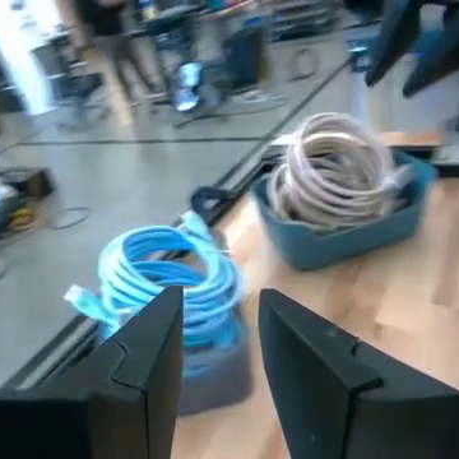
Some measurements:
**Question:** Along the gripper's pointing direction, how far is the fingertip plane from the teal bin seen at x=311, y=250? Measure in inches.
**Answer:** 14.1

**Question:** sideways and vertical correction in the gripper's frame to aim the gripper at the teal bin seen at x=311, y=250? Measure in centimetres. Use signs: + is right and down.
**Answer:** [14.1, 13.1]

